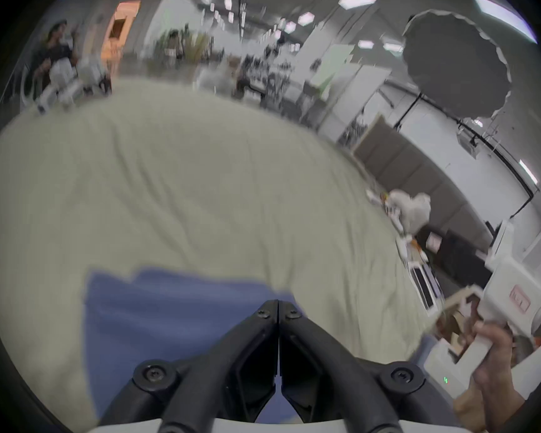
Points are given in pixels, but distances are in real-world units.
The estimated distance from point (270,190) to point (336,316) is 11.0 inches.
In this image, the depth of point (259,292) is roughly 8.4 inches.
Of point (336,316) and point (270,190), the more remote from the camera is point (270,190).
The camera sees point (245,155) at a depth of 17.2 inches.
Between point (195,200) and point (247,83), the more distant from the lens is point (247,83).
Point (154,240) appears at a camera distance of 7.7 inches.
